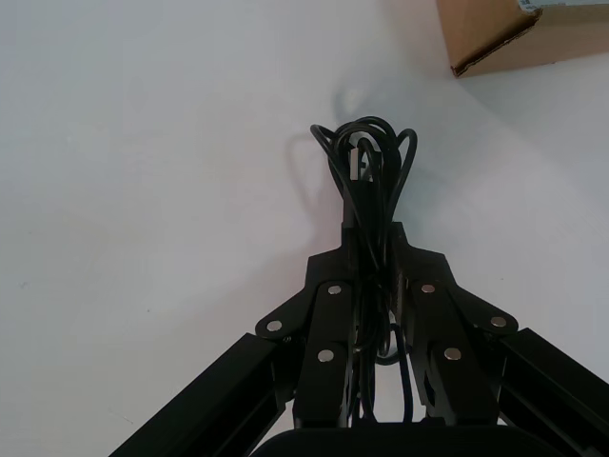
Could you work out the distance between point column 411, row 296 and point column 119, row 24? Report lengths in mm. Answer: About 138 mm
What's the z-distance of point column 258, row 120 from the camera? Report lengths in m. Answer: About 0.162 m
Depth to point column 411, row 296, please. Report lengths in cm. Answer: About 10.8 cm
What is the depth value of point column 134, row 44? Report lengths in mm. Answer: About 155 mm
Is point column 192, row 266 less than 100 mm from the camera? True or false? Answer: False
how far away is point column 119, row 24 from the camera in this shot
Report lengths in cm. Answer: About 15.3 cm
